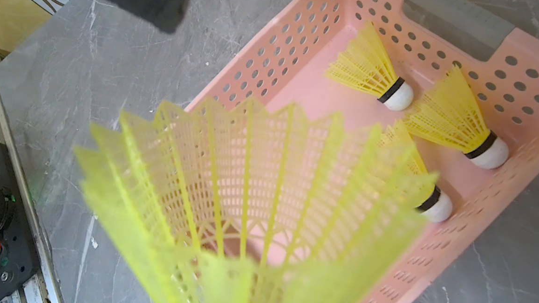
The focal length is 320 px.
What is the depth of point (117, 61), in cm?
44.6
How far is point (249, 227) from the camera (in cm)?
10.5
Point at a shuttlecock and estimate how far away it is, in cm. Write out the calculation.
Location: (362, 69)
Edge pixels: (346, 47), (411, 101)
Size in the image = √((411 - 346)² + (101 - 47)²) = 85 px
Actual size ≈ 7.7 cm
Depth = focal length × actual size / size in the image = 320 × 7.7 / 85 = 29.0 cm
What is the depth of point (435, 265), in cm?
19.4
